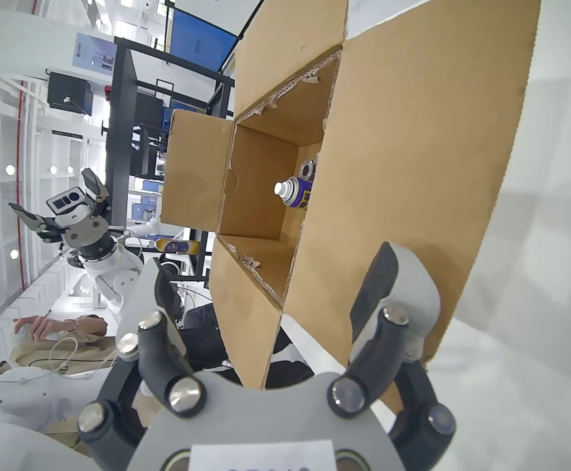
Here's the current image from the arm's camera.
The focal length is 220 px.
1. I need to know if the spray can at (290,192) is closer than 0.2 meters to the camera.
no
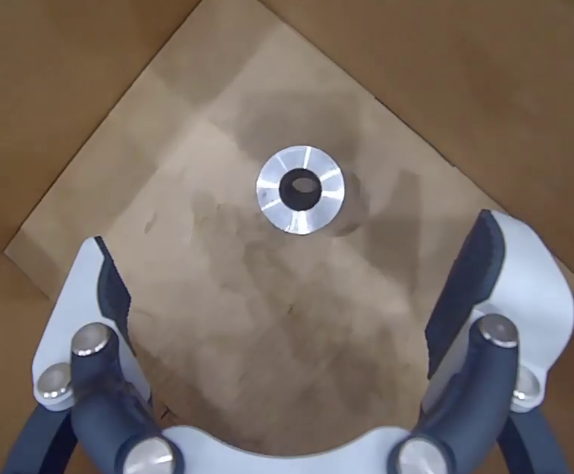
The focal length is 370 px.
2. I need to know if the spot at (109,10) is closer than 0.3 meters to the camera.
yes
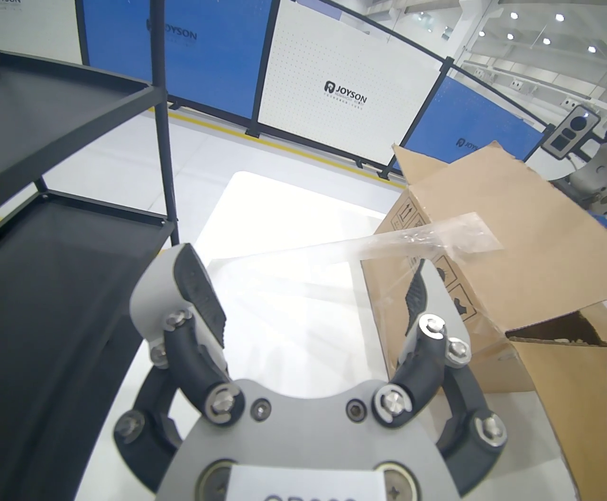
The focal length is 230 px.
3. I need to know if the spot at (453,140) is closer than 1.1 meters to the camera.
no
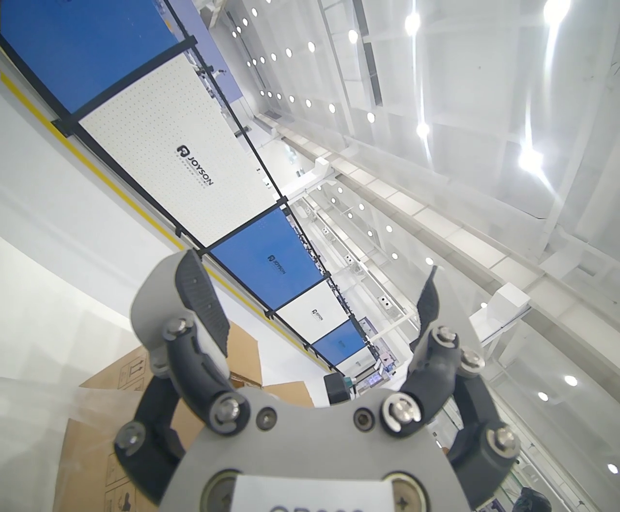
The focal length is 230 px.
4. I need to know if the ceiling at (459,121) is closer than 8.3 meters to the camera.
yes
